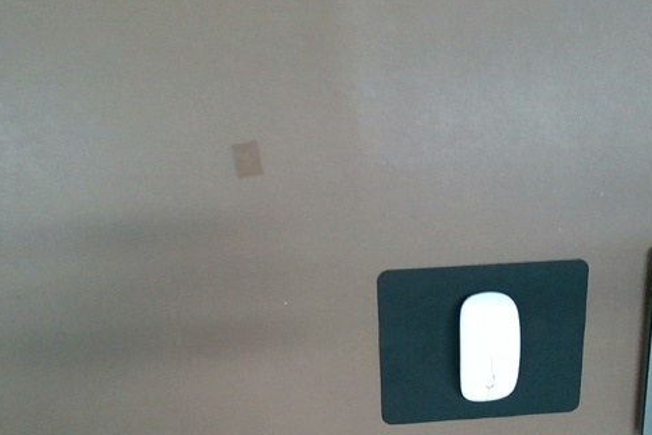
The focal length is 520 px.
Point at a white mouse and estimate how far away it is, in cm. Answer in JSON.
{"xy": [490, 330], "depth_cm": 50.0}
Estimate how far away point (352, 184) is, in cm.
47.5
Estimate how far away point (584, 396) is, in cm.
53.8
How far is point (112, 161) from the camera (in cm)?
46.0
